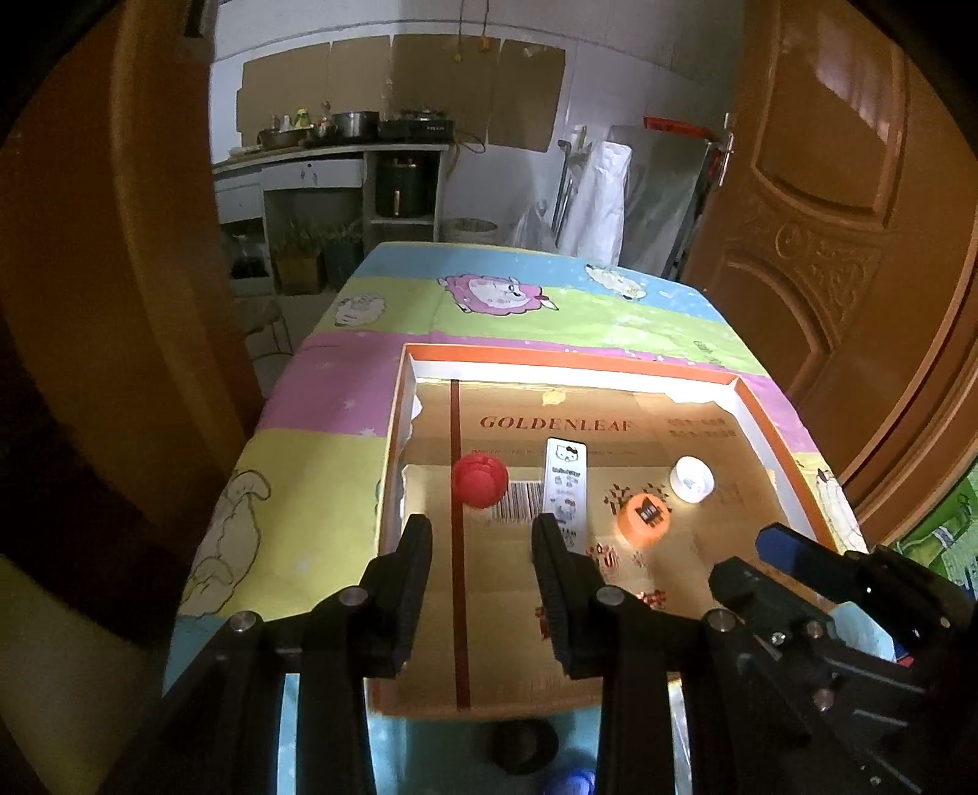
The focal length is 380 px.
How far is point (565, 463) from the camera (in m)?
0.21
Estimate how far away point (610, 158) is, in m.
1.05
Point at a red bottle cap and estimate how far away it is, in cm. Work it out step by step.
Pixel: (480, 479)
Edge pixels: (452, 480), (508, 480)
Span in pixels = 508 - 452 = 56 px
Real span ≈ 3.1 cm
Distance = focal length * real span / span in pixels = 380 * 3.1 / 56 = 21.0 cm
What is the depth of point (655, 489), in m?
0.22
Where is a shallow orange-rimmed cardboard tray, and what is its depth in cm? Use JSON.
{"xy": [483, 655], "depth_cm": 15.1}
